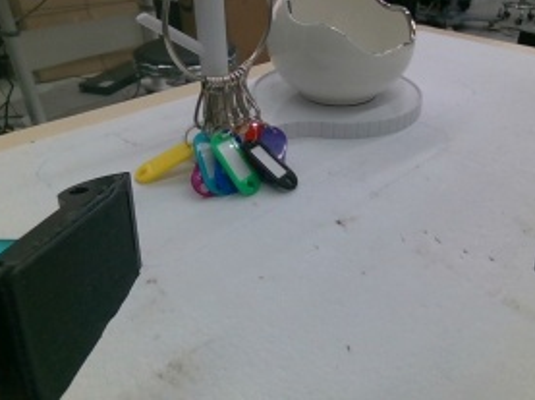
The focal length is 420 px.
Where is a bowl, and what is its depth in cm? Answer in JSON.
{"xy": [327, 66], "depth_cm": 34.1}
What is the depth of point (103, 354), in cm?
17.5
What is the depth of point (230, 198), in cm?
27.8
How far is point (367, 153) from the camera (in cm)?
33.7
